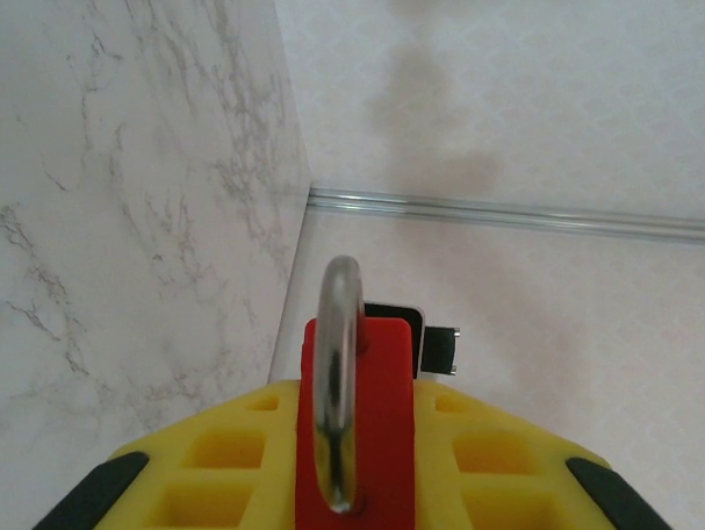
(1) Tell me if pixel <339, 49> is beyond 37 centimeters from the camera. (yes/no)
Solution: Yes
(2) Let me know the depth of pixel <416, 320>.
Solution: 22.8 centimeters
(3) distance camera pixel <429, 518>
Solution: 6.0 centimeters
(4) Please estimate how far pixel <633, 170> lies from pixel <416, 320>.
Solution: 69.6 centimeters
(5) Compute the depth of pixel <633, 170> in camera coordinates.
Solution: 74.3 centimeters
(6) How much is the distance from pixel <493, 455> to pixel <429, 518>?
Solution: 1.8 centimeters
